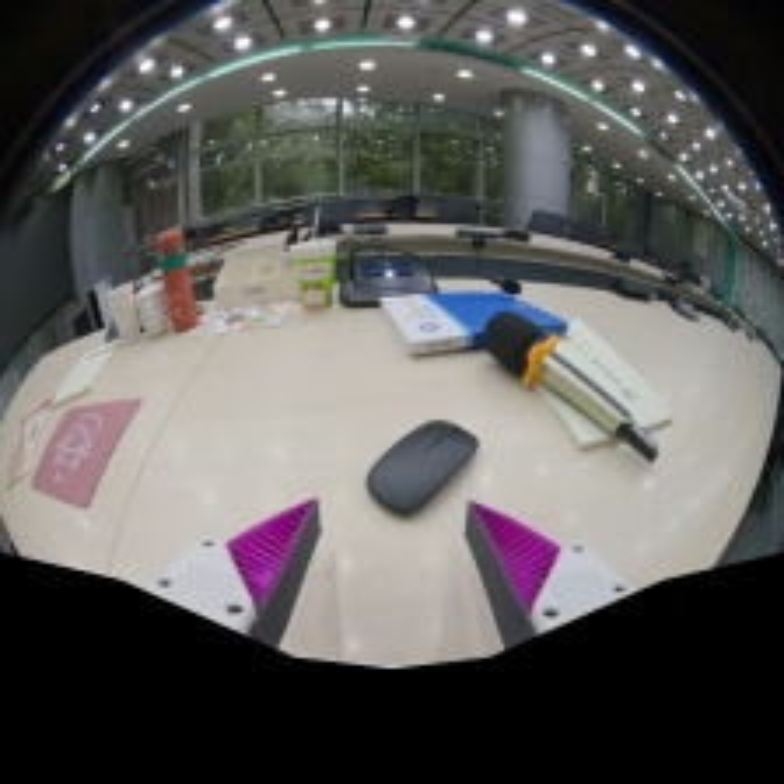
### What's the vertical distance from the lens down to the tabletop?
21.3cm

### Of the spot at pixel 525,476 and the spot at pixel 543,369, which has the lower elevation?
the spot at pixel 525,476

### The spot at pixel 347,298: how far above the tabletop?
1.8cm

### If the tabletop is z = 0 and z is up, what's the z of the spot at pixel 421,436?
2.0cm

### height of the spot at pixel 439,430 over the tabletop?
2.0cm

